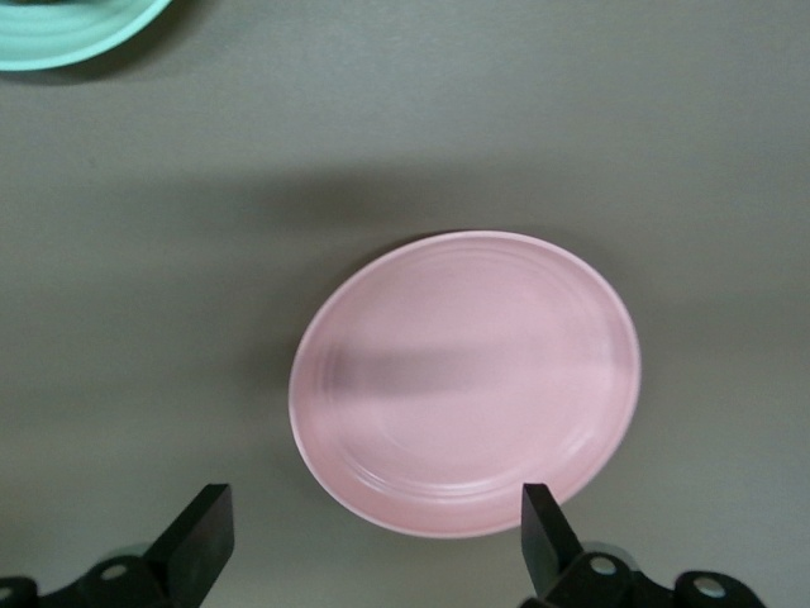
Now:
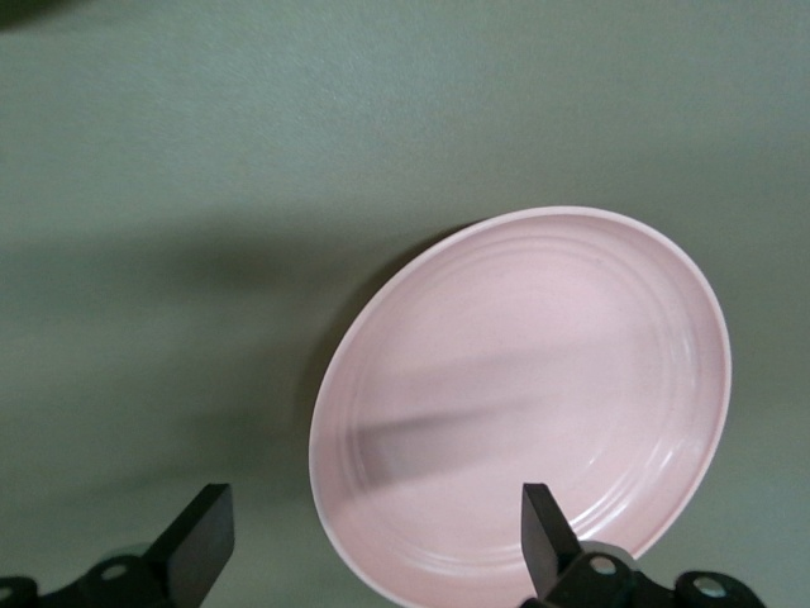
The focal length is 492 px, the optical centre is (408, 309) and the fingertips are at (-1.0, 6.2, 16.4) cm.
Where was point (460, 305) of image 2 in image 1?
[436, 283]
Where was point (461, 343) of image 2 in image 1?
[433, 311]
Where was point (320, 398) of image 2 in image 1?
[314, 324]
